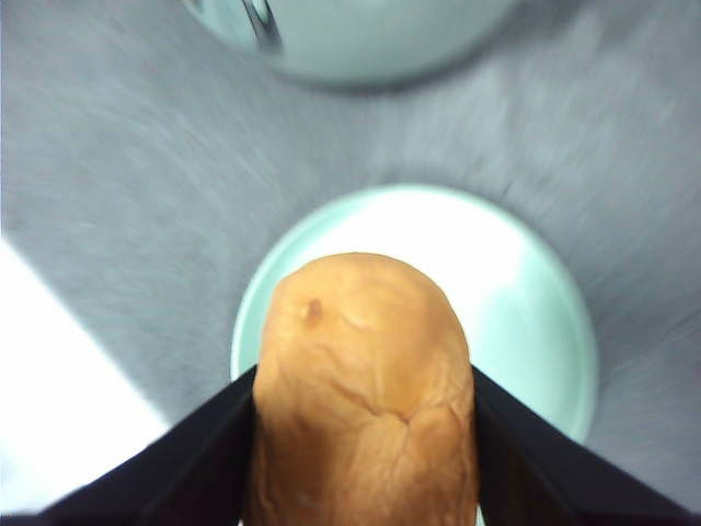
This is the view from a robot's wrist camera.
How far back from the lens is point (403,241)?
30.6 cm
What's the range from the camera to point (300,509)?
8.8 cm
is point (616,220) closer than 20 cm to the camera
no
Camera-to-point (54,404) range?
30.9 cm
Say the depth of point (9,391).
31.2 cm
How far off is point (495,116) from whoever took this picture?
32.8 cm
